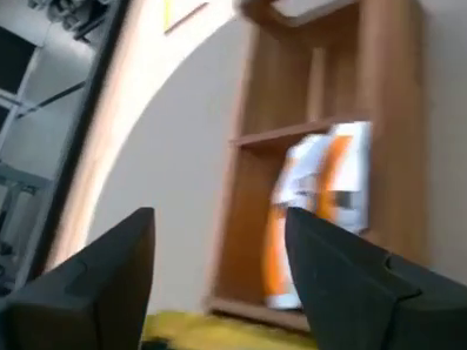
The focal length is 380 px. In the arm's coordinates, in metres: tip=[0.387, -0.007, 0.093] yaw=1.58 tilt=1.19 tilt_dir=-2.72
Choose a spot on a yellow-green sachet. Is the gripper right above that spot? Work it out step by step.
Yellow-green sachet: at (213, 340)
Going straight down, the gripper lands at: (372, 302)
Gap right in the picture ≈ -0.042 m
Gap up in the picture ≈ -0.017 m
Picture right, in the arm's axes = (cos(yaw), sin(yaw)) = (cos(1.58), sin(1.58)) = (-0.009, 1.000)
Picture up, in the arm's axes = (-sin(yaw), cos(yaw)) = (-1.000, -0.009)
Move = gap right × picture right + gap up × picture up = -0.042 × (-0.009, 1.000) + (-0.017) × (-1.000, -0.009) = (0.017, -0.042) m
Target = tip + move = (0.387, -0.007) + (0.017, -0.042) = (0.404, -0.049) m
Length of the move = √(0.017² + (-0.042)²) = 0.045 m
Lined up (within 0.02 m)? 0.045 ≥ 0.02, so no
